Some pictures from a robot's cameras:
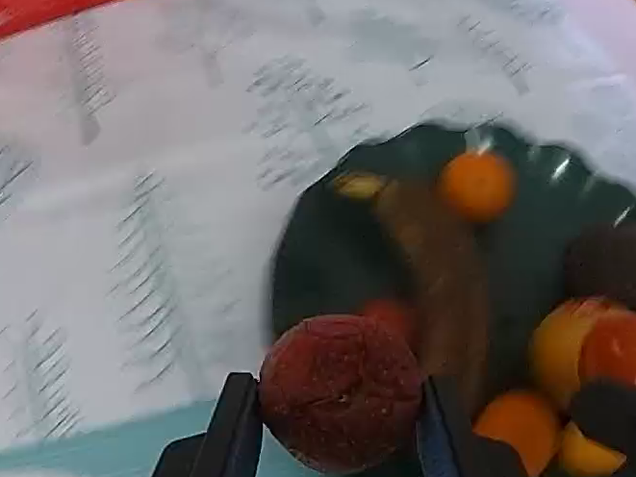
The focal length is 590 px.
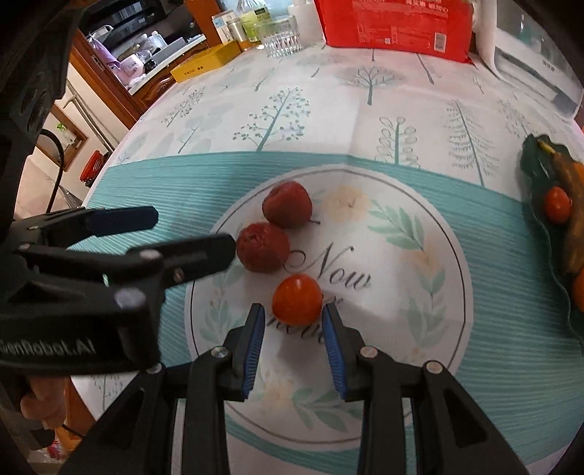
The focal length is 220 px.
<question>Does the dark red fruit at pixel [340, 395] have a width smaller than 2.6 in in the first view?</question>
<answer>Yes.</answer>
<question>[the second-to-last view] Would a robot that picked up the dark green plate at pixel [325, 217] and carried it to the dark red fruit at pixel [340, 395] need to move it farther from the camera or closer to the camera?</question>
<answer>closer</answer>
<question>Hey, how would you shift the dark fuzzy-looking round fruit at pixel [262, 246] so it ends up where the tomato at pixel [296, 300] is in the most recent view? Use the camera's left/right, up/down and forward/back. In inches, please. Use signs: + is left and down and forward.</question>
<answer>(-0.8, 1.1, -0.5)</answer>
